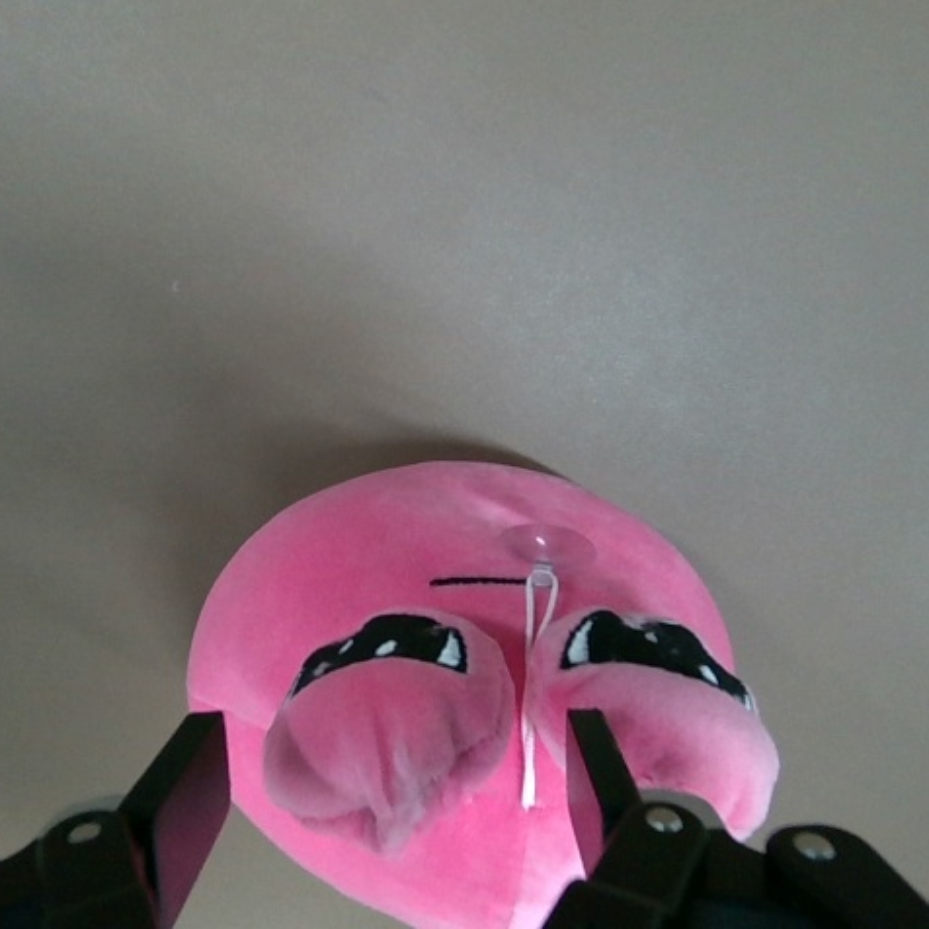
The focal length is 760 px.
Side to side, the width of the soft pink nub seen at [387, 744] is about 4.6cm.
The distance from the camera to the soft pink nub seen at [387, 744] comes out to 14.1cm.
